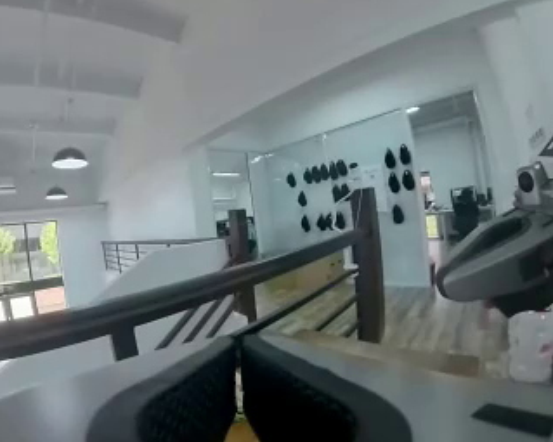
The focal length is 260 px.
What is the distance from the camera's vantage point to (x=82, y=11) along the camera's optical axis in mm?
1936

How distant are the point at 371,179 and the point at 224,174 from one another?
2469 mm

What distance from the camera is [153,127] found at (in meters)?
3.654

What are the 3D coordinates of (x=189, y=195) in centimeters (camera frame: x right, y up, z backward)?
(-119.0, 35.9, -345.3)

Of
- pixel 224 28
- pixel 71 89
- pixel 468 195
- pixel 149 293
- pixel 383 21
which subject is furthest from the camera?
pixel 468 195

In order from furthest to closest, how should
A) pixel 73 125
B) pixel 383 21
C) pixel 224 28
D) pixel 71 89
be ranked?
1. pixel 73 125
2. pixel 71 89
3. pixel 224 28
4. pixel 383 21

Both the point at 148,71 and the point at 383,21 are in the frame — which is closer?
the point at 383,21

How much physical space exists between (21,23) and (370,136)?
189.60 inches

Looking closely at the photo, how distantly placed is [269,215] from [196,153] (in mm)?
1809

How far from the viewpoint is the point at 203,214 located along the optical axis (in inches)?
144.96

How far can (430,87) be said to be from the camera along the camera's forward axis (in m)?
2.706

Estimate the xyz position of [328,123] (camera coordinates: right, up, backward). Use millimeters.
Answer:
(804, 1446, -3795)

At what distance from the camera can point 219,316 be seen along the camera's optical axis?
2.535 meters

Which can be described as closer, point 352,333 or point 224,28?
point 352,333

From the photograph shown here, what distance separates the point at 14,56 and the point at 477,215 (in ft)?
29.211

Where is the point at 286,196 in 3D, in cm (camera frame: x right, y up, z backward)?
(19.0, 43.0, -464.2)

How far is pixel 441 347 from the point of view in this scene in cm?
187.3

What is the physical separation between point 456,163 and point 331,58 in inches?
212.77

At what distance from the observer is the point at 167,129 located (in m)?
3.412

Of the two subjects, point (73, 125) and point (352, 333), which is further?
point (73, 125)

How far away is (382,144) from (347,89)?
1.179 meters

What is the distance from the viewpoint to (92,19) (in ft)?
6.701

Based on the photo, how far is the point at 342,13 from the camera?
1.688 m
